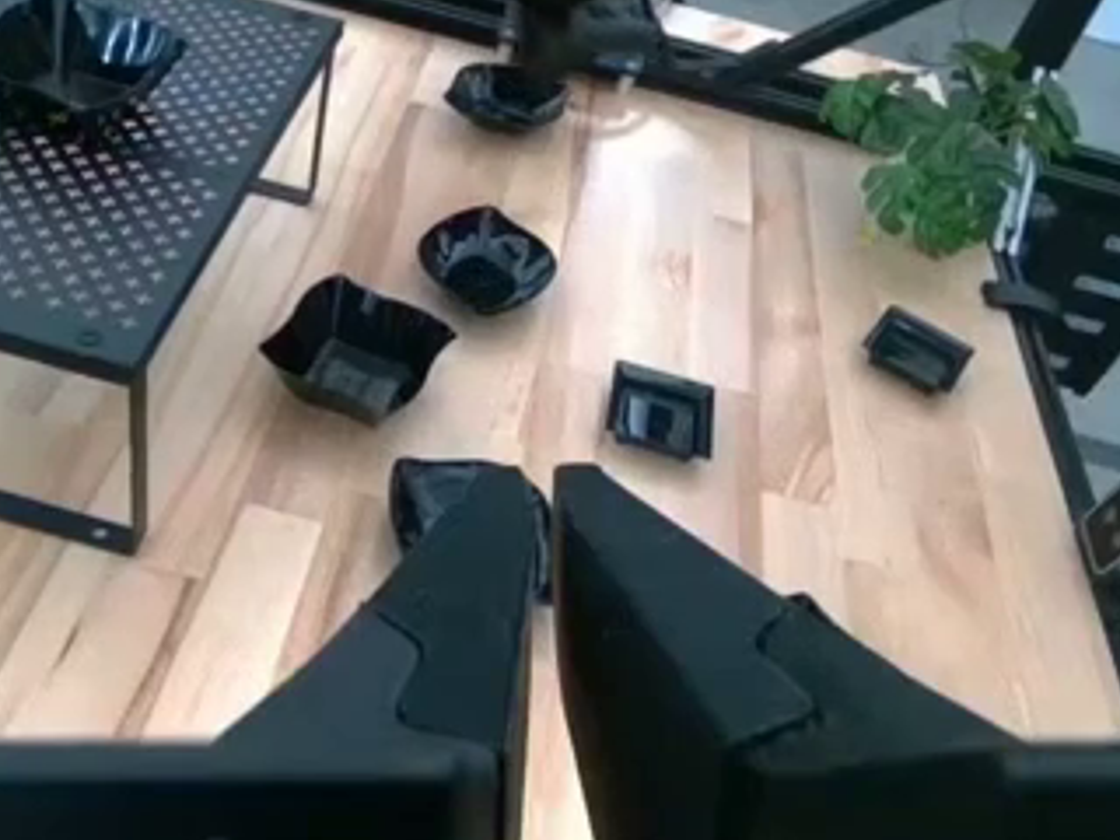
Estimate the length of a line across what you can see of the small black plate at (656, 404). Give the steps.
Real span ≈ 6.1 cm
Opposite edges: (610, 398), (712, 426)
Apparent span = √((712 − 610)² + (426 − 398)²) = 106 px
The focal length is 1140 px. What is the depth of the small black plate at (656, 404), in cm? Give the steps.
Distance from the camera = focal length × real span ÷ apparent span = 1140 × 6.1 ÷ 106 = 65.6 cm
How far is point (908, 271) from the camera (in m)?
0.840
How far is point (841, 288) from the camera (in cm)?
80.5
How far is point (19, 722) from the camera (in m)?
0.467
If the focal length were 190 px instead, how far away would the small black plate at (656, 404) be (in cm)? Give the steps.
Distance from the camera = focal length × real span ÷ apparent span = 190 × 6.1 ÷ 106 = 10.9 cm
